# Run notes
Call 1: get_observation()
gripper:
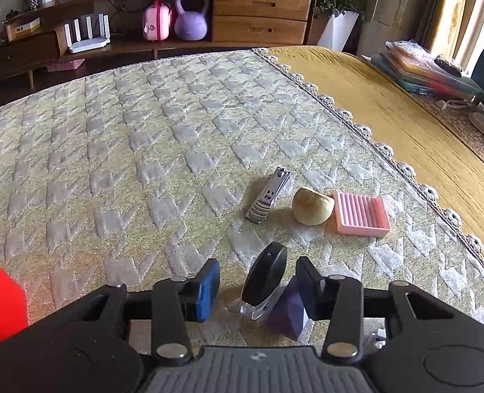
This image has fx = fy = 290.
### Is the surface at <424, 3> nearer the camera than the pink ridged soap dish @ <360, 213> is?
no

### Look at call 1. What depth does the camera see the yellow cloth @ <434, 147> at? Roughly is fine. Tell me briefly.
Approximately 12 inches.

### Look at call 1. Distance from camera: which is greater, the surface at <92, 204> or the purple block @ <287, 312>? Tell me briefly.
The surface at <92, 204> is the farther one.

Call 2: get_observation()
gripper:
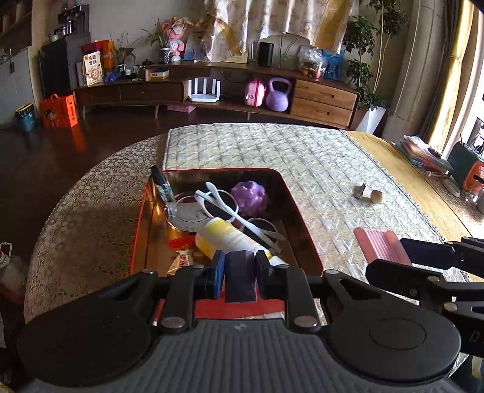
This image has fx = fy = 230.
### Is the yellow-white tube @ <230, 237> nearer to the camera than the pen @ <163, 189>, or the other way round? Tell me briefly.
The yellow-white tube is in front.

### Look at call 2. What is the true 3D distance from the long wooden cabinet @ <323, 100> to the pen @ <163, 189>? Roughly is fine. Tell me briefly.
Somewhere around 64 inches.

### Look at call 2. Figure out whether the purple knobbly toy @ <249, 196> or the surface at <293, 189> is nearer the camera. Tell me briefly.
The purple knobbly toy @ <249, 196> is the nearer one.

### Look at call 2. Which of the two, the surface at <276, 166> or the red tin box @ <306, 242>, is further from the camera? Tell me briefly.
The surface at <276, 166> is more distant.

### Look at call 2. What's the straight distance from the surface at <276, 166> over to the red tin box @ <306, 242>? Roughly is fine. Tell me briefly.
Roughly 9 inches in a straight line.

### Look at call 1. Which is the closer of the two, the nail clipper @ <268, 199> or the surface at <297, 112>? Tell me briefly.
The nail clipper @ <268, 199>.

